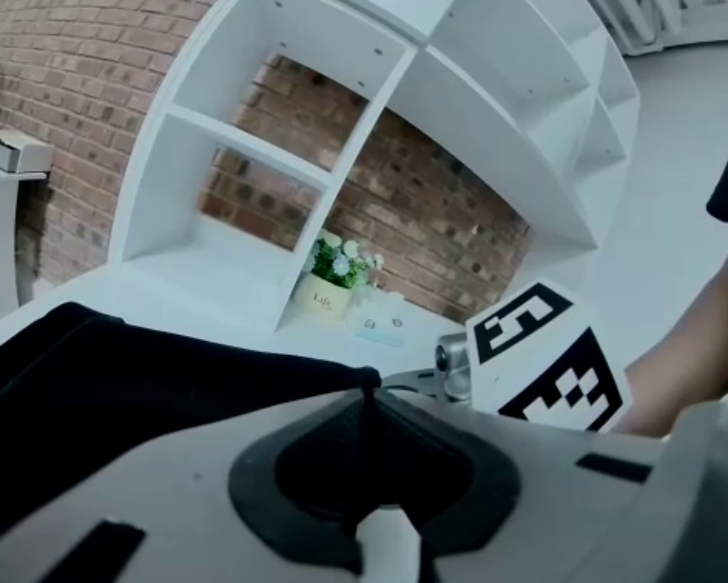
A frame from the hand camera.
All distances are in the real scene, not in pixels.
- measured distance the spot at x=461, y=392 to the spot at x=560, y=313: 6.4 cm
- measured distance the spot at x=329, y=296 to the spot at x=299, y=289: 6.8 cm
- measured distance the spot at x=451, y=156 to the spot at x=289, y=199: 49.0 cm
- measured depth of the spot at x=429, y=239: 69.9 cm
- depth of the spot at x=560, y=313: 8.3 cm
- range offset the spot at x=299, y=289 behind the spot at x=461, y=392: 38.1 cm
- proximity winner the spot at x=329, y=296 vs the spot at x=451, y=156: the spot at x=329, y=296
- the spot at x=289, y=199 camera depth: 56.5 cm
